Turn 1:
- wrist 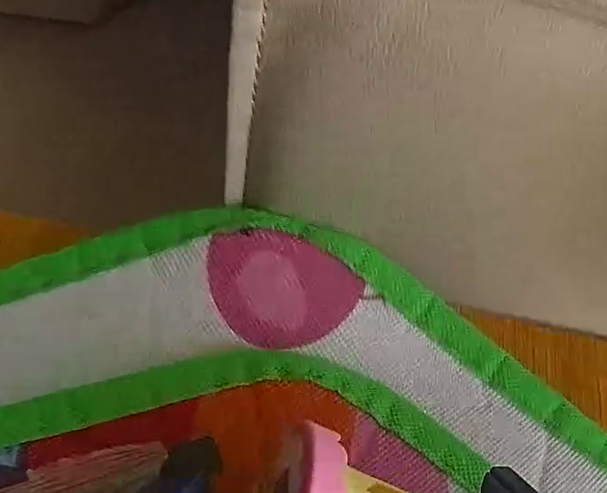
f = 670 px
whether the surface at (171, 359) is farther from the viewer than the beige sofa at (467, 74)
Yes.
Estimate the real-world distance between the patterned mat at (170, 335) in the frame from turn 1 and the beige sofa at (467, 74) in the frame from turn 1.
About 10.9 cm.
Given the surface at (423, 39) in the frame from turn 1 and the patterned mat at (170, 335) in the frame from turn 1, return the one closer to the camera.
The surface at (423, 39) in the frame from turn 1.
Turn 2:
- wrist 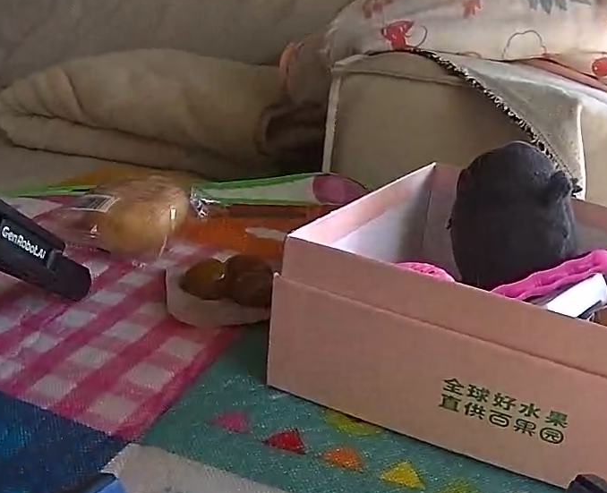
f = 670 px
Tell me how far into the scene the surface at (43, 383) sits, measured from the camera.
About 26.3 cm.
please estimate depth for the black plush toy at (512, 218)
About 33.6 cm.
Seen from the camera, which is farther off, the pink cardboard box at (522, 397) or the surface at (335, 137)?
The surface at (335, 137).
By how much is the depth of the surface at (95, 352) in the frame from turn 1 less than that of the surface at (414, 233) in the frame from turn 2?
22.0 cm.
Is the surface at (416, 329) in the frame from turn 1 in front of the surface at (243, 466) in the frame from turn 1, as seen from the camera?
No.
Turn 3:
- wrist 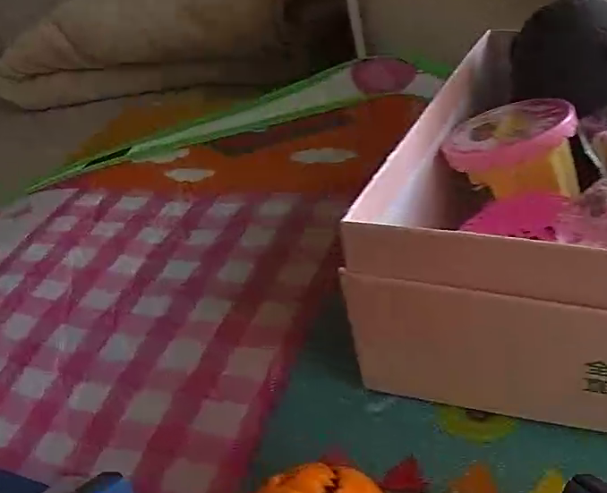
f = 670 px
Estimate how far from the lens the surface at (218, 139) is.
About 43.6 cm.
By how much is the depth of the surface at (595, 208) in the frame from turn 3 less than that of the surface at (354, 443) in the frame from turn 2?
6.9 cm.
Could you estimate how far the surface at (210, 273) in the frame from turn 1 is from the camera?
About 19.8 cm.
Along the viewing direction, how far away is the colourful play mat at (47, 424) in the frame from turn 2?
About 23.8 cm.
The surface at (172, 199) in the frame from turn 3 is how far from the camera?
About 38.0 cm.
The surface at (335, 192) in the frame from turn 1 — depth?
About 19.3 cm.
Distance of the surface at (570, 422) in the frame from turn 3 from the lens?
About 18.9 cm.
